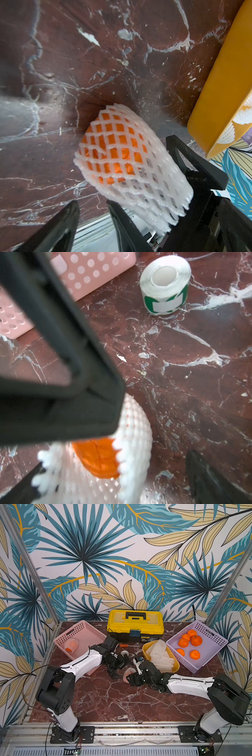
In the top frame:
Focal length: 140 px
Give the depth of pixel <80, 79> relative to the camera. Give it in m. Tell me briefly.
Pixel <80, 79> sits about 0.119 m away.
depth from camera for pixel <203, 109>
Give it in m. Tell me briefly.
Around 0.203 m.
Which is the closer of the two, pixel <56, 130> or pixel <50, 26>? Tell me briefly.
Should be pixel <50, 26>.
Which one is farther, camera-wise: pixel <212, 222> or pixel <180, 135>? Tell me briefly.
Pixel <180, 135> is more distant.
